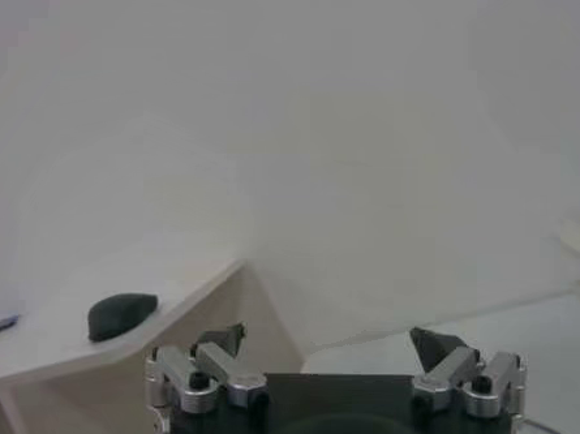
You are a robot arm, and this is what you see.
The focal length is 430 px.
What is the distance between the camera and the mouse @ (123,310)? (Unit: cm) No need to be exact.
50
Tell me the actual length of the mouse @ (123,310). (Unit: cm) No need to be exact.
8
